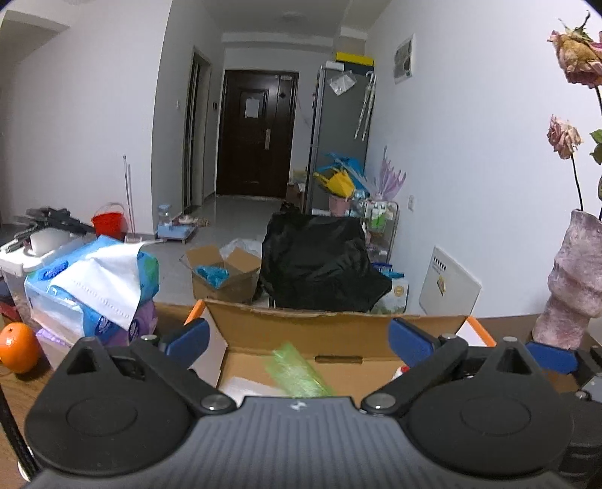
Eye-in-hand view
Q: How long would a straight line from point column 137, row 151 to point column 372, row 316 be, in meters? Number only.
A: 2.50
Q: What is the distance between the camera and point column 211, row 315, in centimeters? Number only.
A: 29
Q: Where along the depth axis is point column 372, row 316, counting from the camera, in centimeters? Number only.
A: 30
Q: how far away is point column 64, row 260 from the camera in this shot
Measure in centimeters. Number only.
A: 21
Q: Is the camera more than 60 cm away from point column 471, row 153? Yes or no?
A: yes
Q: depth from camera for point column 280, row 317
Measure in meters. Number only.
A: 0.30
